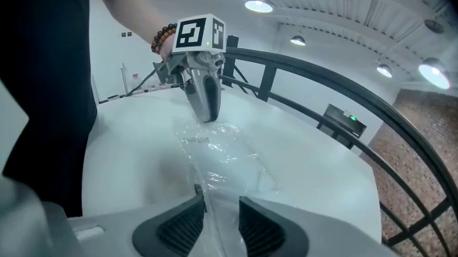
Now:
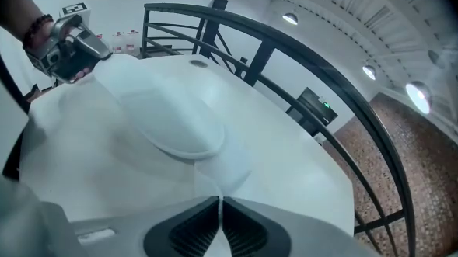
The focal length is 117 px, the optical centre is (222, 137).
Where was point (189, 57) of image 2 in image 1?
hidden
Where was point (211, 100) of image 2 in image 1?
[228, 108]
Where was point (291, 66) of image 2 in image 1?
[308, 85]
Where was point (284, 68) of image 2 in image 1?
[302, 89]
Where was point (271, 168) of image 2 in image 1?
[274, 143]
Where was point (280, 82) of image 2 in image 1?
[301, 103]
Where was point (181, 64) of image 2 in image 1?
hidden
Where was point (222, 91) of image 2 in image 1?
[237, 103]
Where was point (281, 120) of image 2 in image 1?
[286, 119]
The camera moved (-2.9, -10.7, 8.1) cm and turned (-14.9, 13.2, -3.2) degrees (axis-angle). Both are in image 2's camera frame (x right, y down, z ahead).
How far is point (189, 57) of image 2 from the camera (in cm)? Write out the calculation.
Match in image 1: hidden, so can't triangulate
Depth ≈ 37.8 cm
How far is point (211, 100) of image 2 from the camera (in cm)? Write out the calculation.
Match in image 1: (228, 108)
Lens distortion: small
Corrected for the turn = (228, 108) rotated by (14.9, -13.2, 3.2) degrees = (203, 71)
Shift in y = 71 - 100 = -29 px
Pixels from centre = 71 - 137 = -66 px
Depth = (focal length · move down - pixels from centre · move ahead) / shift = (117 · (-10.7) - (-66) · 8.1) / (-29) = (-1251.9 - (-534.6)) / (-29) = -717.3 / (-29) = 24.7 cm
